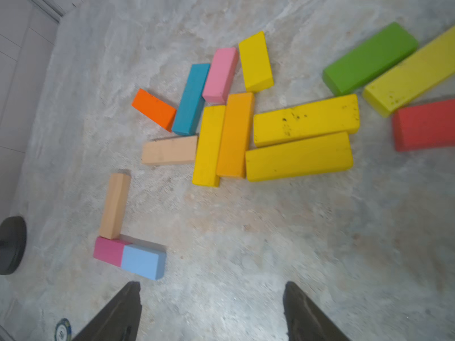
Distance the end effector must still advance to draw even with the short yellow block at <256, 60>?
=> 7.5 inches
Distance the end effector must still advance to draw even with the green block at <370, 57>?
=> 5.3 inches
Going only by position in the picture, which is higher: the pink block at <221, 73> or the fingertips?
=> the pink block at <221, 73>
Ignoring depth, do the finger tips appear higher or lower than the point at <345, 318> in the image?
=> higher
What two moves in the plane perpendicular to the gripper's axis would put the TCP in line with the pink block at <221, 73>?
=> 0.5 inches to the right and 3.6 inches up
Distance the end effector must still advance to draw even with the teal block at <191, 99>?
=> 8.2 inches
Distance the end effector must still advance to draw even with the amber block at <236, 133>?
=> 5.9 inches
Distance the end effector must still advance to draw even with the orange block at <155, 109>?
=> 9.1 inches
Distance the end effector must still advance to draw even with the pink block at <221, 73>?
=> 8.1 inches
